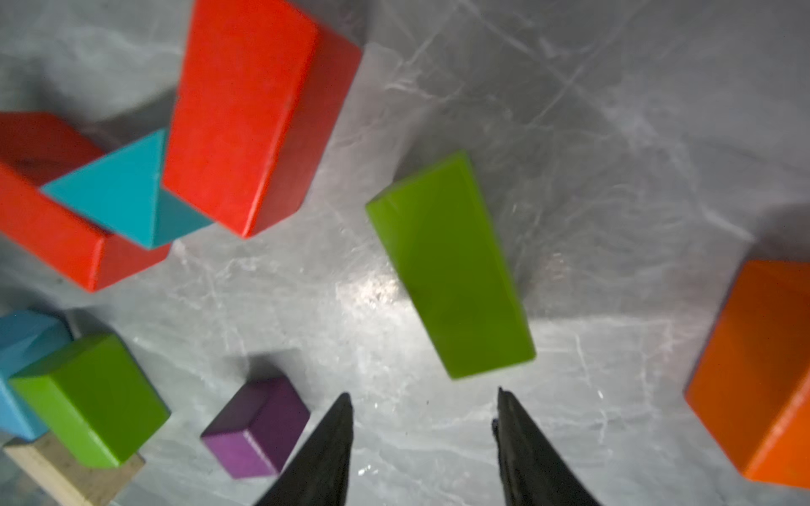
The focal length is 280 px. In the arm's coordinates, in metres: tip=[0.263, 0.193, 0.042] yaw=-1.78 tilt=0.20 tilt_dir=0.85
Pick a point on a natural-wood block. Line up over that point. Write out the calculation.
Natural-wood block: pixel (77, 485)
Where the gripper would land: (427, 340)
Error right in the image ≈ -0.215 m
Error up in the image ≈ -0.112 m
Image right, in the arm's axes = (cos(yaw), sin(yaw)) = (cos(-1.78), sin(-1.78)) = (-0.208, -0.978)
Image up, in the arm's axes = (-sin(yaw), cos(yaw)) = (0.978, -0.208)
Move = error right × image right + error up × image up = -0.215 × (-0.208, -0.978) + (-0.112) × (0.978, -0.208) = (-0.065, 0.234) m
New position = tip + move = (0.263, 0.193) + (-0.065, 0.234) = (0.198, 0.427) m
Length of the move = √((-0.065)² + 0.234²) = 0.243 m
Already lined up (within 0.02 m)? 0.243 ≥ 0.02, so no
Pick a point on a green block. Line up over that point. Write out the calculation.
Green block: pixel (428, 216)
Where the gripper would land: (427, 340)
Error right in the image ≈ 0.002 m
Error up in the image ≈ 0.062 m
Image right, in the arm's axes = (cos(yaw), sin(yaw)) = (cos(-1.78), sin(-1.78)) = (-0.208, -0.978)
Image up, in the arm's axes = (-sin(yaw), cos(yaw)) = (0.978, -0.208)
Move = error right × image right + error up × image up = 0.002 × (-0.208, -0.978) + 0.062 × (0.978, -0.208) = (0.060, -0.015) m
New position = tip + move = (0.263, 0.193) + (0.060, -0.015) = (0.323, 0.178) m
Length of the move = √(0.060² + (-0.015)²) = 0.062 m
Already lined up (within 0.02 m)? 0.062 ≥ 0.02, so no
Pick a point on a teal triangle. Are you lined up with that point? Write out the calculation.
Teal triangle: pixel (114, 192)
Where the gripper would land: (427, 340)
Error right in the image ≈ -0.095 m
Error up in the image ≈ 0.065 m
Image right, in the arm's axes = (cos(yaw), sin(yaw)) = (cos(-1.78), sin(-1.78)) = (-0.208, -0.978)
Image up, in the arm's axes = (-sin(yaw), cos(yaw)) = (0.978, -0.208)
Move = error right × image right + error up × image up = -0.095 × (-0.208, -0.978) + 0.065 × (0.978, -0.208) = (0.083, 0.079) m
New position = tip + move = (0.263, 0.193) + (0.083, 0.079) = (0.346, 0.272) m
Length of the move = √(0.083² + 0.079²) = 0.115 m
Lined up (within 0.02 m)? 0.115 ≥ 0.02, so no
